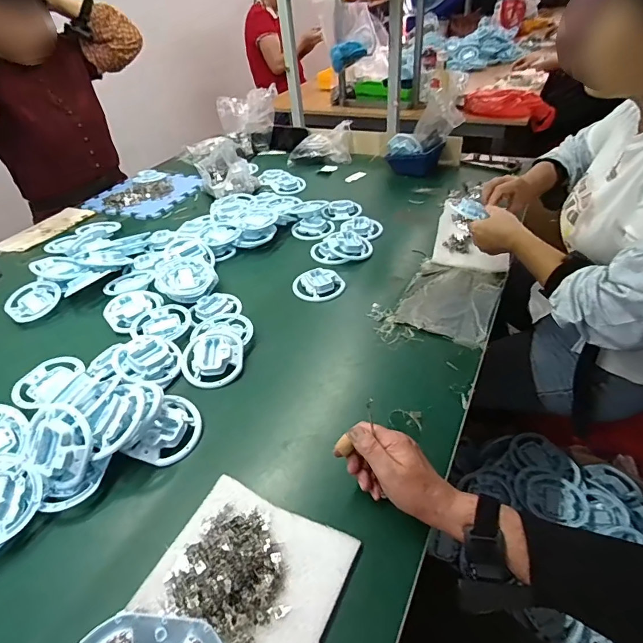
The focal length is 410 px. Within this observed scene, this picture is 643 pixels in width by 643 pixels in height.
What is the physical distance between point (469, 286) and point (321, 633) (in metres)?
0.63

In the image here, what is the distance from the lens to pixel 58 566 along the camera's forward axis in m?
0.44

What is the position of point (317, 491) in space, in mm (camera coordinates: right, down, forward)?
(-6, 207, 495)

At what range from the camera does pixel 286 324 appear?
780 mm

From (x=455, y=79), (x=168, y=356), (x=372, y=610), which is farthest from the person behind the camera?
(x=455, y=79)

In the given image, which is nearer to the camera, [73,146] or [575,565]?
[575,565]

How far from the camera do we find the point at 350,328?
0.75m

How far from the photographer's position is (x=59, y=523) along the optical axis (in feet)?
1.60

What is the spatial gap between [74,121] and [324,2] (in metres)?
1.17

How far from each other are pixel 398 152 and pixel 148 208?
2.472ft

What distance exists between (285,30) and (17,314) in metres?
1.14

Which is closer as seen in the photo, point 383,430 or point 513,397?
point 383,430

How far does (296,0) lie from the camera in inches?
93.22

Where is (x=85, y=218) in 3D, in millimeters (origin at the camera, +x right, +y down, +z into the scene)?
(-694, -302, 1199)

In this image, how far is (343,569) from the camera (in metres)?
0.42

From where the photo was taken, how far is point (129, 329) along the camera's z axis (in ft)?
2.46

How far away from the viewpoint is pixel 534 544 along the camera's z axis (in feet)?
1.39

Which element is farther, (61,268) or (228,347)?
(61,268)

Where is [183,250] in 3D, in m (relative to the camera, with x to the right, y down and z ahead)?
(-0.304, -0.154, 0.897)

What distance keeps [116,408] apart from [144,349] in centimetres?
15.3

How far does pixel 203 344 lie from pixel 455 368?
16.04 inches

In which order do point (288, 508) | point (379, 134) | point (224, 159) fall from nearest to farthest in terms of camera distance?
point (288, 508) → point (224, 159) → point (379, 134)

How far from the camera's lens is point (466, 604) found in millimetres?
409
